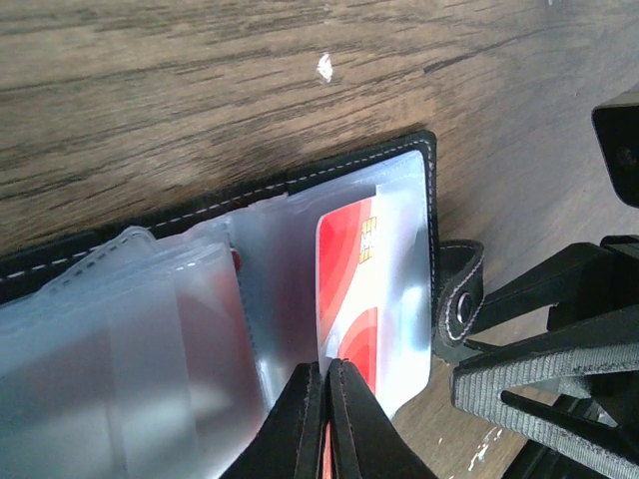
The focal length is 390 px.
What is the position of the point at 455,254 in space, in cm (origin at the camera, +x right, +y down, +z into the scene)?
(4.7, 0.4, 13.8)

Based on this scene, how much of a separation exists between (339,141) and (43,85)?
6.5 centimetres

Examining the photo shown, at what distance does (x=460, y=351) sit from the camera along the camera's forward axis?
6.31 inches

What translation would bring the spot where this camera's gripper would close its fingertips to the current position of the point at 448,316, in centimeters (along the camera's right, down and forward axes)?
(3.6, -1.3, 2.1)

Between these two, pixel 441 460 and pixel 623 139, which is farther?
pixel 441 460

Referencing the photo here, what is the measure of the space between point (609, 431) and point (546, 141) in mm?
126

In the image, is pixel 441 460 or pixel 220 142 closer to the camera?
pixel 220 142

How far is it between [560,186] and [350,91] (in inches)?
6.49

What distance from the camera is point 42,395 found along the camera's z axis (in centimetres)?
6.4

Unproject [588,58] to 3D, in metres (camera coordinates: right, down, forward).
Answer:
(0.132, -0.092, 0.192)

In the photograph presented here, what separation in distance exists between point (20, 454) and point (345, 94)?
0.100m

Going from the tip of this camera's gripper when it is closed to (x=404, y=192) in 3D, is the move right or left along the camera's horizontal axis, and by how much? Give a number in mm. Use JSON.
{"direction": "right", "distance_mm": 23}

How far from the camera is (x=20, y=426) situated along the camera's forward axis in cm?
6.4

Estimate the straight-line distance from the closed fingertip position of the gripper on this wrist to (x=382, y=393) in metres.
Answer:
0.044

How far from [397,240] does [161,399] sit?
0.074 meters

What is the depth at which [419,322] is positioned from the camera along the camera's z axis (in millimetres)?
135

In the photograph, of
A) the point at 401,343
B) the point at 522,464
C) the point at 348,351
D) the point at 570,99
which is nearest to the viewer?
the point at 348,351

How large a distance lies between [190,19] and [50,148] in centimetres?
3.4

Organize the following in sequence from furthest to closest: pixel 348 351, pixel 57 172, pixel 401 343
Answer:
pixel 401 343 > pixel 348 351 > pixel 57 172

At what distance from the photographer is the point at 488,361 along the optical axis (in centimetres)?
12.6

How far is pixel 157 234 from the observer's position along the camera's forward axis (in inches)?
3.10

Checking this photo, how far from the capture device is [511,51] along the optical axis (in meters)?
0.146

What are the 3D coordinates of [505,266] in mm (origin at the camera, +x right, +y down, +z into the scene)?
(91, 12, 194)

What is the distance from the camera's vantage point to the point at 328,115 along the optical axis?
0.327ft

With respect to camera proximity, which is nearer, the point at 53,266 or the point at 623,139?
the point at 53,266

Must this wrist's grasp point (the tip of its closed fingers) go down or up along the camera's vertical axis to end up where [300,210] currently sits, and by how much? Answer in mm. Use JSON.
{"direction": "up", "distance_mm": 43}

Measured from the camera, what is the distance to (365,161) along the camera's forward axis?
0.363ft
